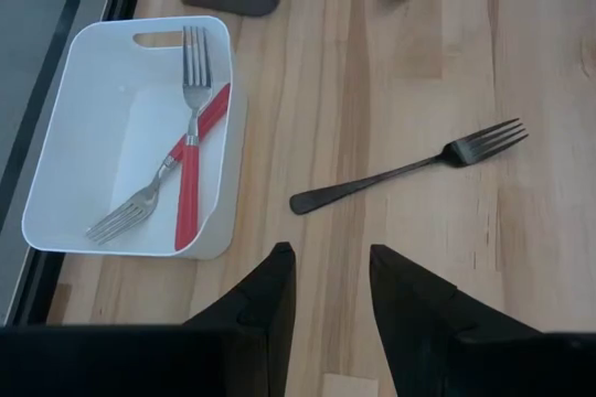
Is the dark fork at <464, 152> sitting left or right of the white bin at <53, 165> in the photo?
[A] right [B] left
[A] right
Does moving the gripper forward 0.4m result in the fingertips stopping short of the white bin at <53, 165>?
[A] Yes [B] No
[B] No
